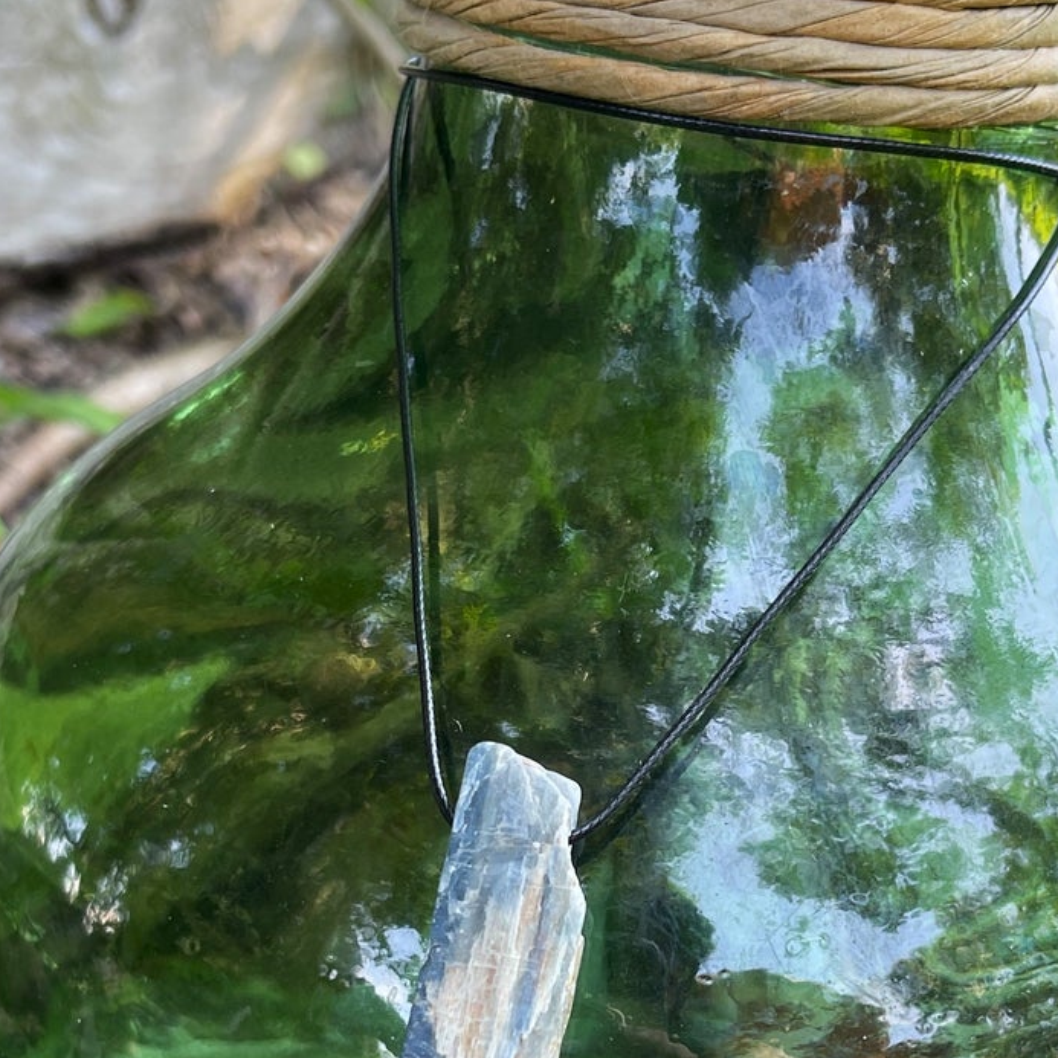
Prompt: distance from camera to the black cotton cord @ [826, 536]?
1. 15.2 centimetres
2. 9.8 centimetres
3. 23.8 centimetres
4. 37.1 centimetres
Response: 4

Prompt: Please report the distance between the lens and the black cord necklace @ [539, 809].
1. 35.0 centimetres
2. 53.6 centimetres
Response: 1

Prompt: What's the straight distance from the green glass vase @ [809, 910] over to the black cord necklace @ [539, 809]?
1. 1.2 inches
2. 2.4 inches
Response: 1

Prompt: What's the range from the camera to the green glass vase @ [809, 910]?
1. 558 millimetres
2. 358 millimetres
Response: 2

